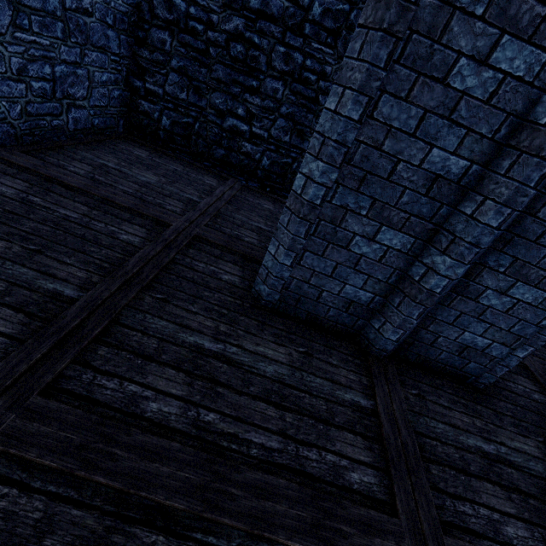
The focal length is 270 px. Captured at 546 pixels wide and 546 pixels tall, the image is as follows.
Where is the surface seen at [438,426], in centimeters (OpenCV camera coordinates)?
(169, 157, 279)

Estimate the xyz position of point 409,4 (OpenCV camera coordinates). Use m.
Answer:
(0.92, -1.82, 1.85)

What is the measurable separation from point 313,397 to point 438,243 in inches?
74.1

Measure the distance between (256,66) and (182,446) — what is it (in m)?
7.05

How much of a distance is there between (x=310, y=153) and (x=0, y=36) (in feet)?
15.1

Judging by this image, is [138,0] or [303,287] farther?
[138,0]

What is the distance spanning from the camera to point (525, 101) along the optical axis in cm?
202

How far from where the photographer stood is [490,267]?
2709 mm

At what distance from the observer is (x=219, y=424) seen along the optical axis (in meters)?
2.08

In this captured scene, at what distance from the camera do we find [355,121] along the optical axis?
224 centimetres

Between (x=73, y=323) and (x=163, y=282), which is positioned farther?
(x=163, y=282)

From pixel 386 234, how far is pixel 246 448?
224 cm

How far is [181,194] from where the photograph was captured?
504 cm

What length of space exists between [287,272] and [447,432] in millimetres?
2311

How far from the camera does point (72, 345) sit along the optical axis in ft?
7.00

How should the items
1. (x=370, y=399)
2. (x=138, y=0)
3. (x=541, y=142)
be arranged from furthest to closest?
(x=138, y=0) > (x=370, y=399) > (x=541, y=142)

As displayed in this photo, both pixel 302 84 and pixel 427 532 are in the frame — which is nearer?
pixel 427 532

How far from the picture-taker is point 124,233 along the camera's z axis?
11.6 feet

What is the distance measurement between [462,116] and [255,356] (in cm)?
269

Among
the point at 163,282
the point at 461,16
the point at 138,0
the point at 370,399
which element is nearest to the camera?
the point at 461,16

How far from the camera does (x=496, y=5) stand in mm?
1795

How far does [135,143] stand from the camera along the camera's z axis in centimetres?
635

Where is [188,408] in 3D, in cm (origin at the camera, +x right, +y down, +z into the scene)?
(-64, 104, 209)
